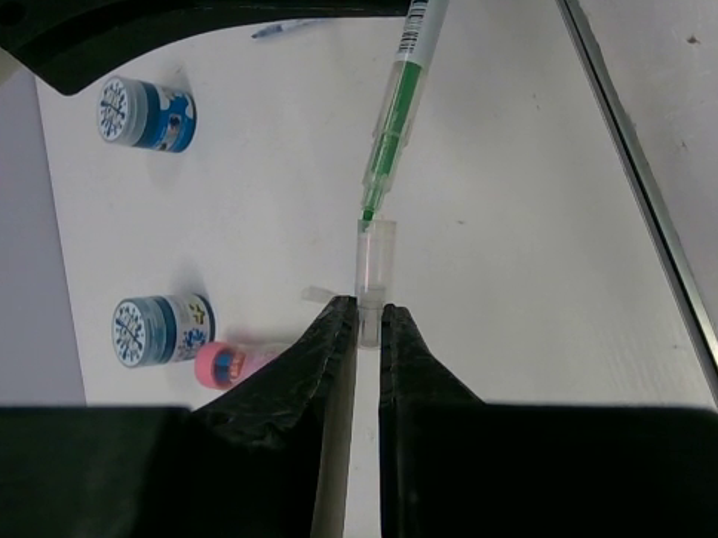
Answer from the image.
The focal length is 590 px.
Q1. Distance of the point at (242, 131) from the lens in meters? Answer in JSON.
A1. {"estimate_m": 0.537}

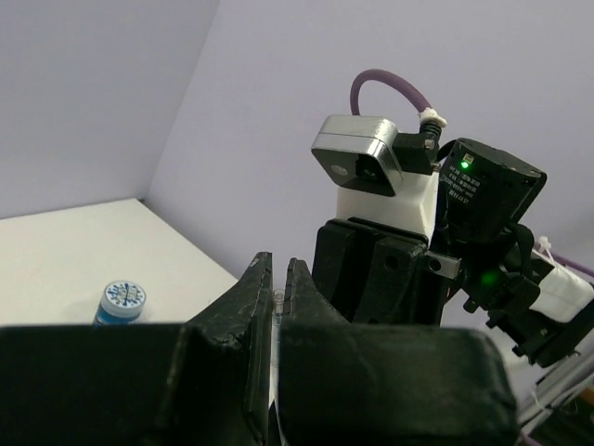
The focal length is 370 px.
Q2. Distance of the point at (568, 246) from the lens in meters? Answer in JSON.
A2. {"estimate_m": 0.632}

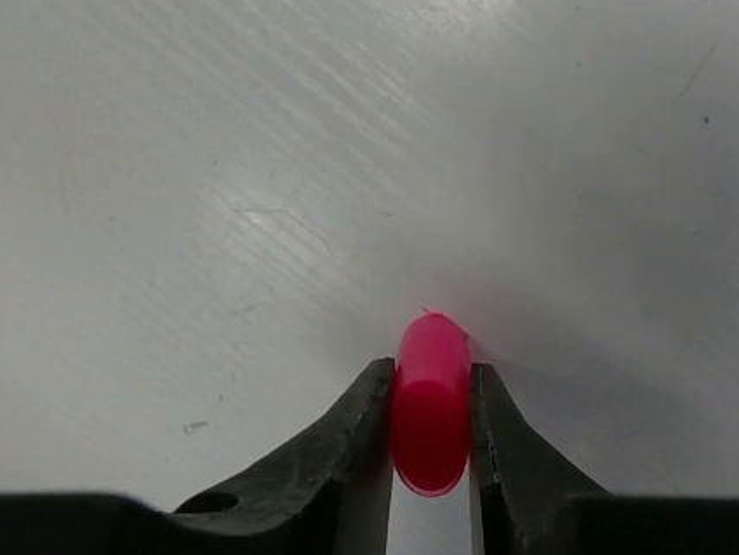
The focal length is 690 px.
Q3. Distance of the point at (468, 216) from the lens in meters? Answer in JSON.
A3. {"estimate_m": 0.143}

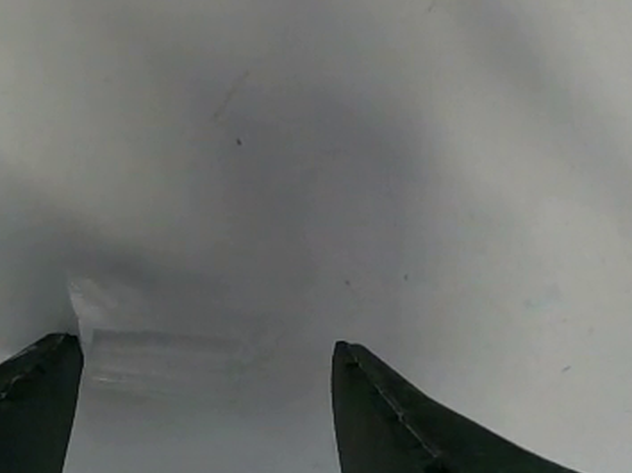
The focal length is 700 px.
Q4. Distance of the point at (295, 470) from the lens in meters? Answer in JSON.
A4. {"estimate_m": 0.181}

